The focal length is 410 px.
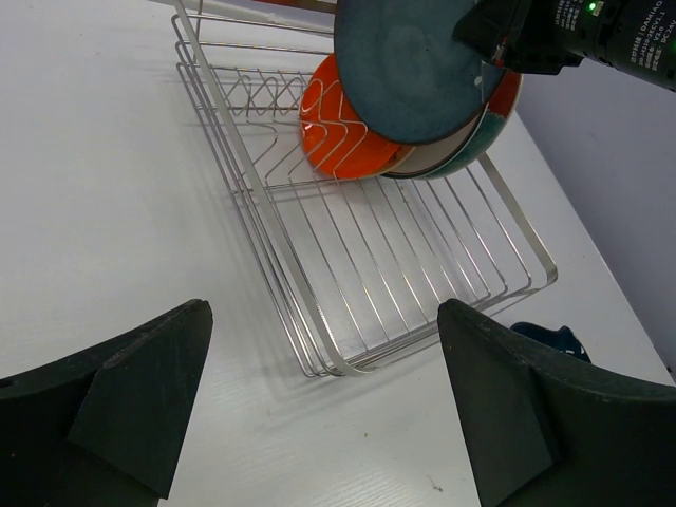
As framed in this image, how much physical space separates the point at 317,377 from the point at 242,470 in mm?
101

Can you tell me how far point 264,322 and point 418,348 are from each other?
0.17 metres

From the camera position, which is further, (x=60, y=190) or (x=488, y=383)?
(x=60, y=190)

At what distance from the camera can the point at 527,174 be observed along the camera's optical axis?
0.75 metres

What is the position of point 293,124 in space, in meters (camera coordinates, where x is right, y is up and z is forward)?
(-0.060, 0.169, 0.514)

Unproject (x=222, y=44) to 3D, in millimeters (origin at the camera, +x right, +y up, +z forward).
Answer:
(-148, 268, 512)

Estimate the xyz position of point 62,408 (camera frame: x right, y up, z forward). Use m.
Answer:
(-0.048, -0.026, 0.071)

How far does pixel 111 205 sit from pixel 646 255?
85.2 cm

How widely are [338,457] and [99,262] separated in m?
0.26

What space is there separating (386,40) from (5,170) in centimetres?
35.5

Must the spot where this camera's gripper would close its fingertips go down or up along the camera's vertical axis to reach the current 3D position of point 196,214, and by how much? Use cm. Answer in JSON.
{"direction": "up", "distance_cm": 6.0}

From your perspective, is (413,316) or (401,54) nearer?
(401,54)

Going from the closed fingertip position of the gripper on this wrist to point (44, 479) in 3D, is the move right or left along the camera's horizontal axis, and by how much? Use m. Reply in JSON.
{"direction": "left", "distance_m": 0.044}

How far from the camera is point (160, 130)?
422mm

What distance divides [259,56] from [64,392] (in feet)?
1.83

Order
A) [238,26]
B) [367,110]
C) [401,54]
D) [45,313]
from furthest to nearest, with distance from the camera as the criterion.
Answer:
1. [238,26]
2. [367,110]
3. [401,54]
4. [45,313]

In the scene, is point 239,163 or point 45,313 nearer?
point 45,313

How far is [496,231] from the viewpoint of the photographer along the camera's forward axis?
621 millimetres

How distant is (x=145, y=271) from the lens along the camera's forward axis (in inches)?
13.87

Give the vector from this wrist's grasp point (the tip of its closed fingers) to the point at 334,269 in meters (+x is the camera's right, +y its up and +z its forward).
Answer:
(-0.001, 0.005, 0.297)

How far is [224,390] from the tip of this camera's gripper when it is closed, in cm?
23.1

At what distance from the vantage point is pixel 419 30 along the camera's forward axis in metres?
0.38

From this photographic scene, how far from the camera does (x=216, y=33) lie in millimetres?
523

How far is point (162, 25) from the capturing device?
48.7cm

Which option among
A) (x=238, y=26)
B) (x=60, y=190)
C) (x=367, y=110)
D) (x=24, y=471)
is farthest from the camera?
(x=238, y=26)

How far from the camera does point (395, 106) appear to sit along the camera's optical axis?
0.41m

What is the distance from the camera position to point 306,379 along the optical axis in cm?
38.0
